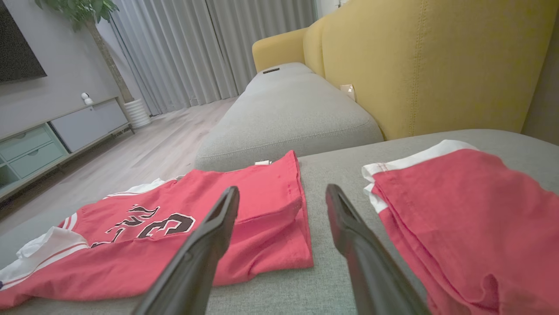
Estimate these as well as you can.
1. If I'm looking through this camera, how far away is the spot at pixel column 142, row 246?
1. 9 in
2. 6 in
1
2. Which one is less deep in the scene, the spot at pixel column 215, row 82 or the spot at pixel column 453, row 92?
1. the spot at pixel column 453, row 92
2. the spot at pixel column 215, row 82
1
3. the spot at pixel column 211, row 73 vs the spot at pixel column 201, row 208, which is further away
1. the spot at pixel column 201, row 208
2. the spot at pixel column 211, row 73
2
